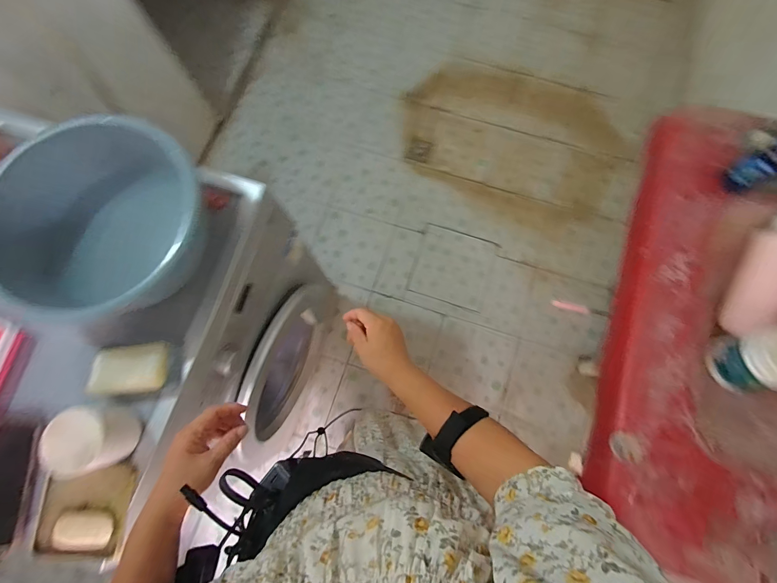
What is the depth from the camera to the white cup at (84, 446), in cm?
47.2
